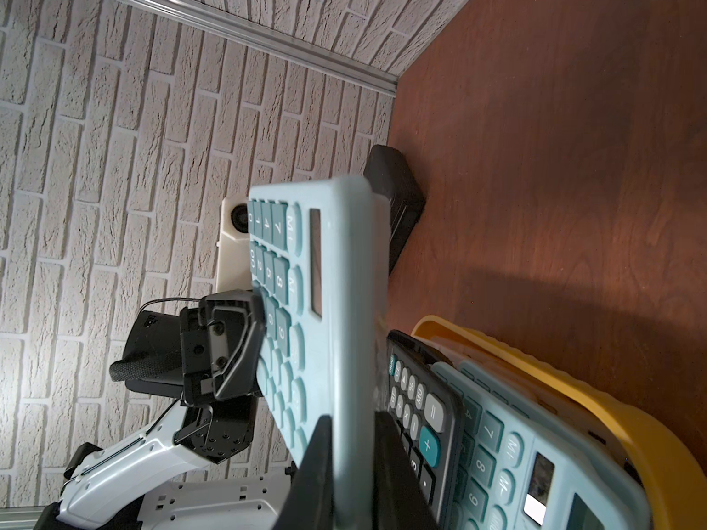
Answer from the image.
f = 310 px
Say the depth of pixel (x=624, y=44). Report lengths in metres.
roughly 0.233 metres

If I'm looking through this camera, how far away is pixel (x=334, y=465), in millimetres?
roughly 73 millimetres

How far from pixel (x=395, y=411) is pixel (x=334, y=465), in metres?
roughly 0.204 metres

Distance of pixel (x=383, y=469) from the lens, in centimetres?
roughly 7.6 centimetres

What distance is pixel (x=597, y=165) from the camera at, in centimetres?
roughly 24.1 centimetres

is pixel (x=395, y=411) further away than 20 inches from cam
no

